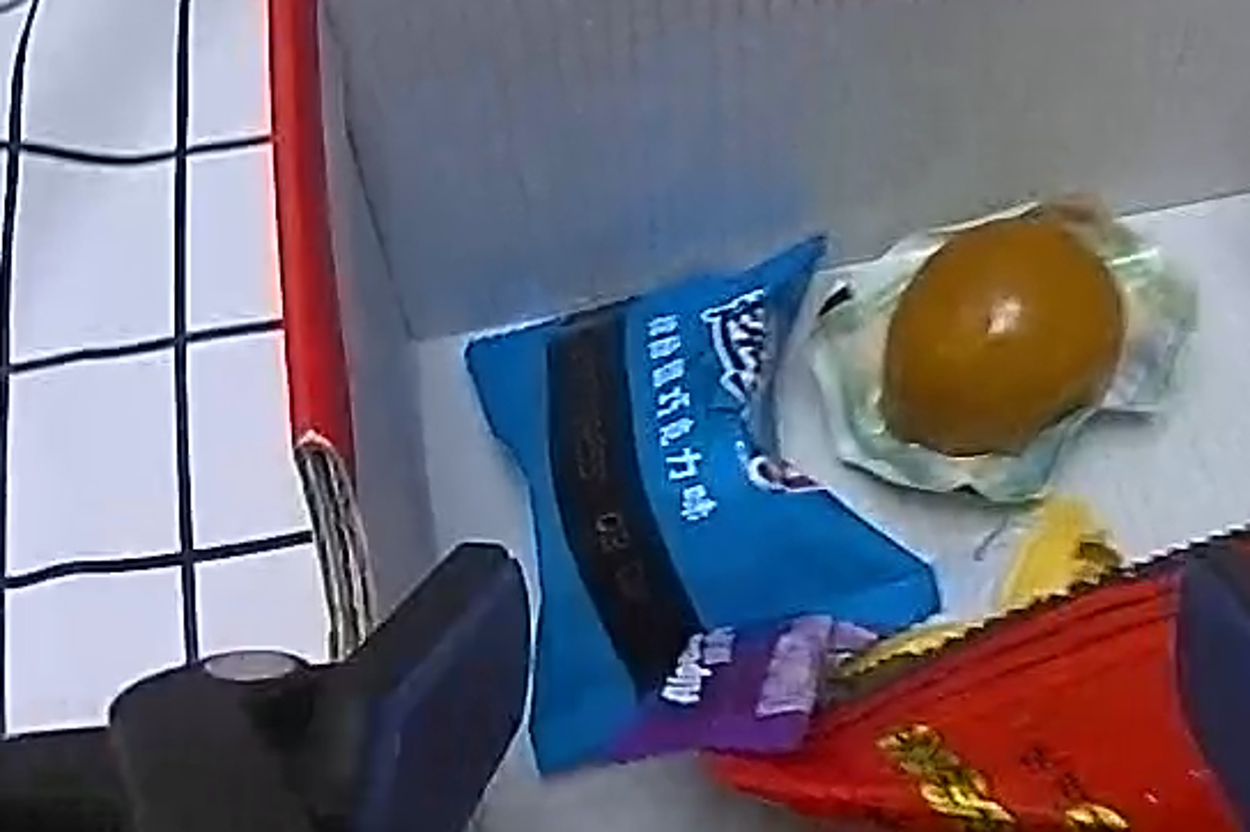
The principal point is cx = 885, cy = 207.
Operator: Could you estimate the x, y, z coordinates of the brown egg relative to the camera? I'd like them in cm, and the axes are x forward, y right, z up.
Robot: (28.6, 2.6, -2.7)
Operator: so where's the blue package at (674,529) relative to the camera? x, y, z please, in cm, axes x forward, y right, z up.
Robot: (25.5, -2.7, -5.4)
